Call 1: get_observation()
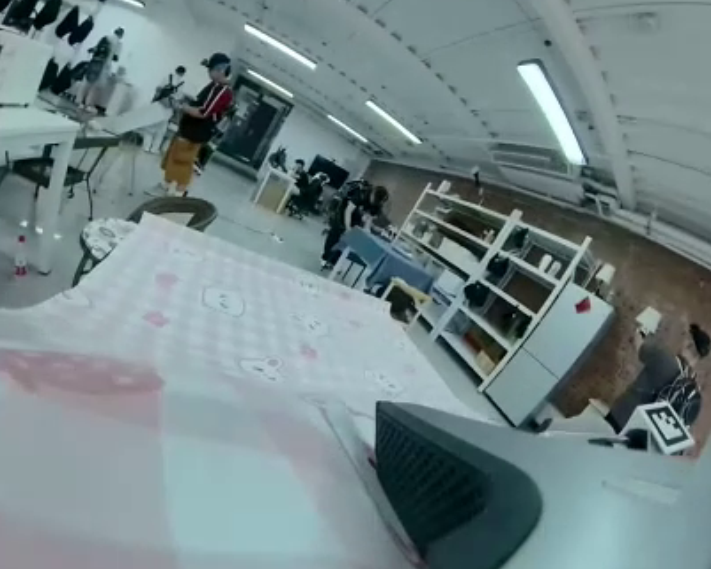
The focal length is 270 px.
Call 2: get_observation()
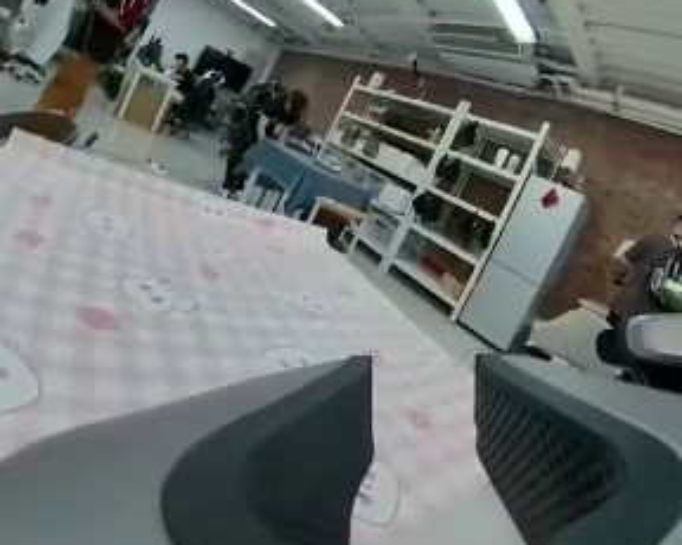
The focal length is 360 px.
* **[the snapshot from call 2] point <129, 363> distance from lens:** 32 centimetres
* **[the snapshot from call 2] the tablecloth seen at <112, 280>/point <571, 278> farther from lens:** Point <571, 278>
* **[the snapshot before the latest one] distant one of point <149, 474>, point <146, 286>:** Point <146, 286>
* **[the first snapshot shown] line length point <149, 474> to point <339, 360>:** 33 centimetres
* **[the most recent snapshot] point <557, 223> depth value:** 246 centimetres
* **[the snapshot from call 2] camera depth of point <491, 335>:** 285 centimetres
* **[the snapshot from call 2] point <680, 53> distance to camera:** 158 centimetres
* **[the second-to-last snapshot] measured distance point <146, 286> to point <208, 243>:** 22 centimetres
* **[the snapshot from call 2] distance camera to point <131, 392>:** 29 centimetres
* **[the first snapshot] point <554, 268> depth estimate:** 249 centimetres
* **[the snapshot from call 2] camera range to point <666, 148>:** 224 centimetres
